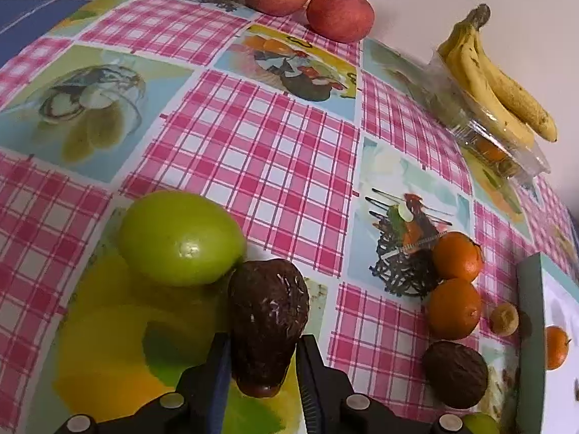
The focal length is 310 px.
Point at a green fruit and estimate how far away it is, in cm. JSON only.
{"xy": [177, 239], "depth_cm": 11.0}
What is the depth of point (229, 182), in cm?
16.4
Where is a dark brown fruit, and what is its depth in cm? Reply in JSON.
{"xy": [456, 371], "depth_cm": 13.5}
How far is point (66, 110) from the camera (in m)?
0.15
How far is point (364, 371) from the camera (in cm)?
14.5
